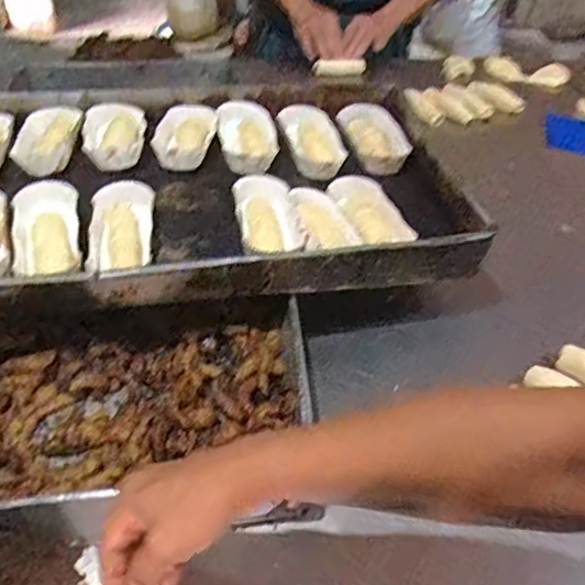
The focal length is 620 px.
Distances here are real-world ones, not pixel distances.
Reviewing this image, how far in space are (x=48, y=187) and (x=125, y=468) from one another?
1.075 feet

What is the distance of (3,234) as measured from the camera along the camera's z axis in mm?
634

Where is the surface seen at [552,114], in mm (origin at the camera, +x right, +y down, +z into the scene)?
(458, -313, 1087)

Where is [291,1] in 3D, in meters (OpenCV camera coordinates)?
(-0.001, -0.603, 1.277)

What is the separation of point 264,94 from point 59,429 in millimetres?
546

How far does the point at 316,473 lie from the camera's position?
36.8cm

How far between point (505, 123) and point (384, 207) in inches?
17.73

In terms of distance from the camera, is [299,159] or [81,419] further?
[299,159]

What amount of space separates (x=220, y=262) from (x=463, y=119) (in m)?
0.637

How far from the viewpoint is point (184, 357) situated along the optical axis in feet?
2.055

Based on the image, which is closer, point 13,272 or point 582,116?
point 13,272

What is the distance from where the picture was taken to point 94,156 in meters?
0.754

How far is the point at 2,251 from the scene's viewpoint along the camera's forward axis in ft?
2.025

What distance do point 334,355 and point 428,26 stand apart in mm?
2415

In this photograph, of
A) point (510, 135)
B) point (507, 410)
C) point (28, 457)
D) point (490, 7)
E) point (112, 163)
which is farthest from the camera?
point (490, 7)

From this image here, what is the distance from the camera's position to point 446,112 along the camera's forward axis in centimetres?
102.5

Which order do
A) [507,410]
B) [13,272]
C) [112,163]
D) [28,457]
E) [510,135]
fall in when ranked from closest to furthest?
1. [507,410]
2. [28,457]
3. [13,272]
4. [112,163]
5. [510,135]

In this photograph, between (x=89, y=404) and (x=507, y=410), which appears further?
(x=89, y=404)

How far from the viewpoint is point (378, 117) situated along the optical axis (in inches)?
33.63

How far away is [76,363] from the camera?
0.610 meters

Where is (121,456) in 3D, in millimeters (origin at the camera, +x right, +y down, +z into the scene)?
(-146, 140, 527)

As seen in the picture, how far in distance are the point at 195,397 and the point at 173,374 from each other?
0.043 meters

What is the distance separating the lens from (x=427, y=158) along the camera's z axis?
770 millimetres
